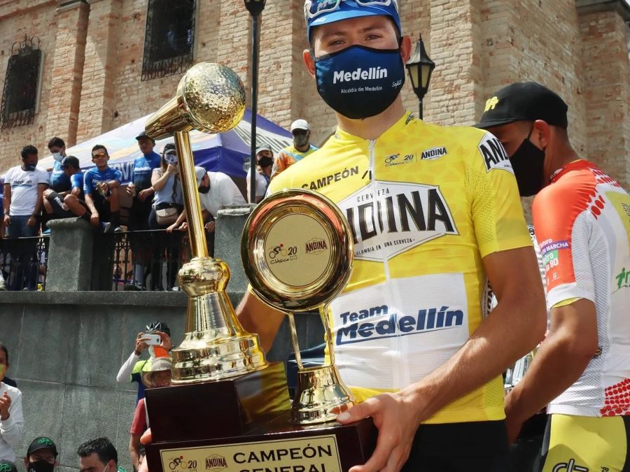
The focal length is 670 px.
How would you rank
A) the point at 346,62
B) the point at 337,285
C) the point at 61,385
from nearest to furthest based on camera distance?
1. the point at 337,285
2. the point at 346,62
3. the point at 61,385

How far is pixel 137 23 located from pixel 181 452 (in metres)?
19.0

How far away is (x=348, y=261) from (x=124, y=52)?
19.0 metres

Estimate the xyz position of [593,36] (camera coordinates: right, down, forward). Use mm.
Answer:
(6829, -4896, 16423)

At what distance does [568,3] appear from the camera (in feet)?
53.9

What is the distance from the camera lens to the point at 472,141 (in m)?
1.79

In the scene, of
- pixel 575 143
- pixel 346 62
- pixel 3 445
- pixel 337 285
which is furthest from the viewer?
pixel 575 143

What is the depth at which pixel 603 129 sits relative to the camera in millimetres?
15860

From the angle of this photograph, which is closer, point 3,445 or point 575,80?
point 3,445

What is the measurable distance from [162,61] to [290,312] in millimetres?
17485

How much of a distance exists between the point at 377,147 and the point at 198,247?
1.95 ft

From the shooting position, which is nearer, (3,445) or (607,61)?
(3,445)

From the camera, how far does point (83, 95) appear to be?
62.5 ft

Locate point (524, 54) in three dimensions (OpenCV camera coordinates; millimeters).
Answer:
(4381, -3788, 13997)

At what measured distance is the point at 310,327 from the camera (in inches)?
282

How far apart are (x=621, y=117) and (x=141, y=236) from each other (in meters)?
11.9

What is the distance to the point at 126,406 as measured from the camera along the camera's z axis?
815cm

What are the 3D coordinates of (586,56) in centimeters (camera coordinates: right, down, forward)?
(667, -441, 1642)

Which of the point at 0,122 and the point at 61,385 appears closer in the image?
the point at 61,385

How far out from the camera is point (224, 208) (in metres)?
7.97

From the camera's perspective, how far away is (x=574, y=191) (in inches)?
96.4

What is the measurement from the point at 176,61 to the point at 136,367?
12146 millimetres

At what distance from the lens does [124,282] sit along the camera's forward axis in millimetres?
9265
